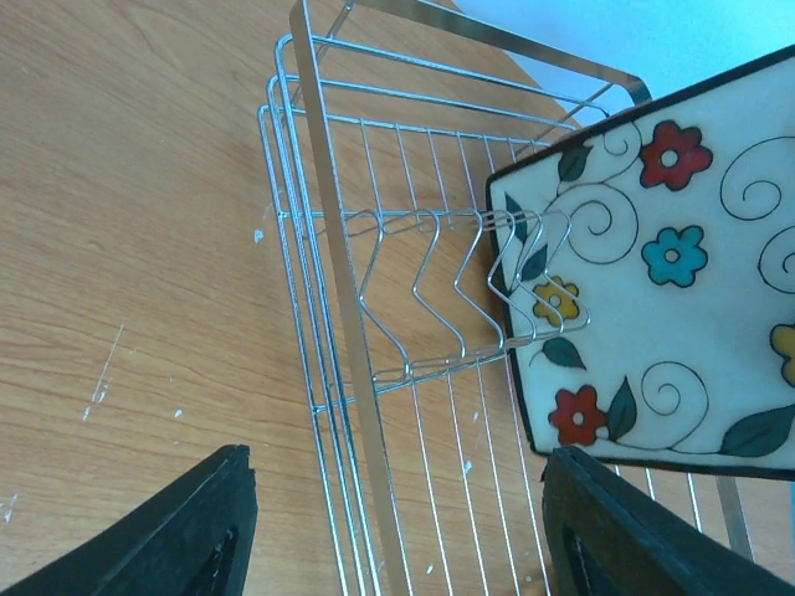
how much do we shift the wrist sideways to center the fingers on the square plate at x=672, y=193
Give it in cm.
right by 15.5
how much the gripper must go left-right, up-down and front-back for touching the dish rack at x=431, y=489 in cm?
right by 2.3, then down by 18.6, then forward by 17.6
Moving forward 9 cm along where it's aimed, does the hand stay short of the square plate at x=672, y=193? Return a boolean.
True
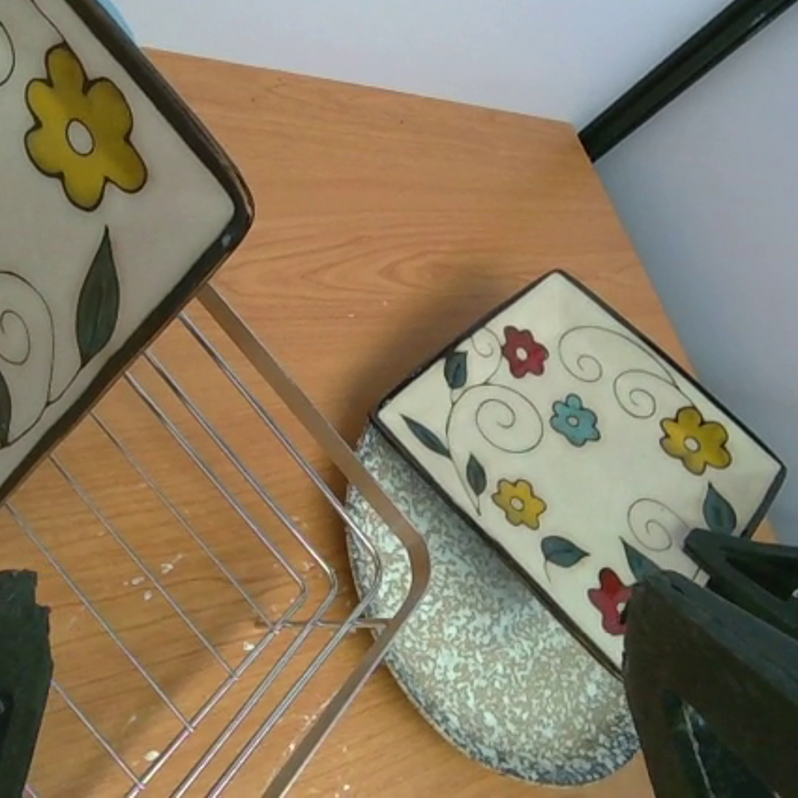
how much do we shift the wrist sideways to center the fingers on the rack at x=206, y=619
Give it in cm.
left by 6.6
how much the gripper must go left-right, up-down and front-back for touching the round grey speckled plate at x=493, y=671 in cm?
right by 9.5, then down by 28.6, then forward by 24.6
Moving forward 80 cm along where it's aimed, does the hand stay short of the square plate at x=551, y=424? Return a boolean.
False
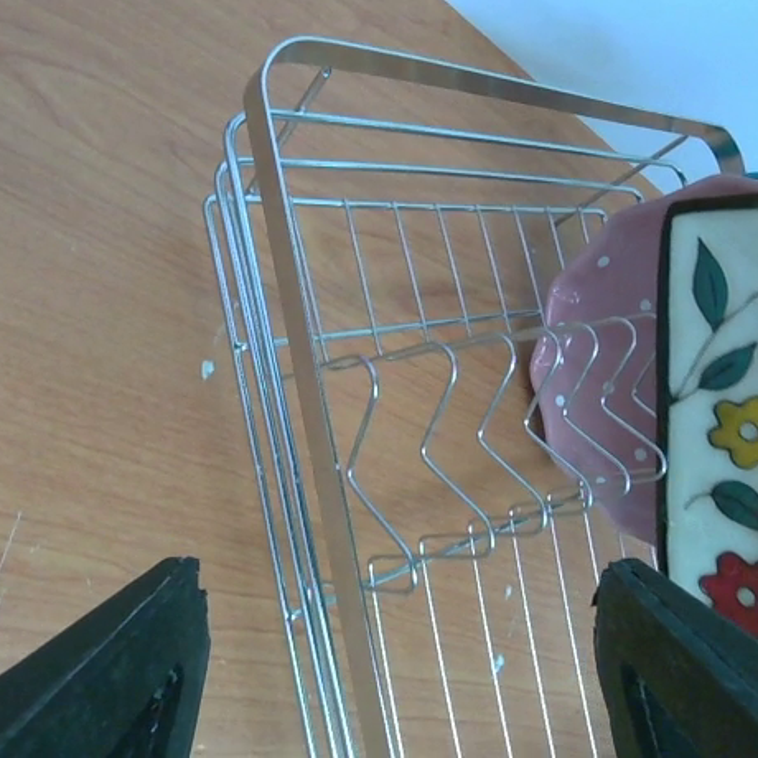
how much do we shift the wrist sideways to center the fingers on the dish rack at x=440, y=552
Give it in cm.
right by 2.1
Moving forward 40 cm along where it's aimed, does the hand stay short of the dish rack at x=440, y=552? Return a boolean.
False
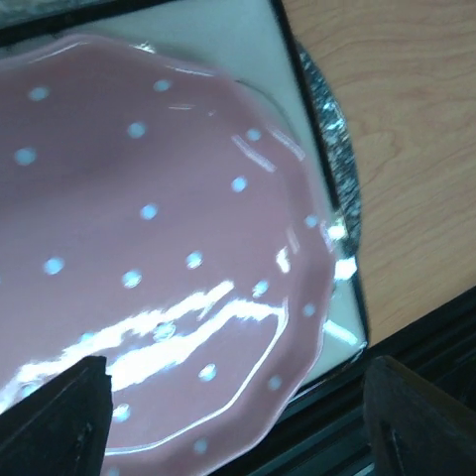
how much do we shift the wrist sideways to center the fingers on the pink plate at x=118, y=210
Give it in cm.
left by 5.5
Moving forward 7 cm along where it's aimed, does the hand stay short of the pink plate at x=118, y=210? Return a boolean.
True
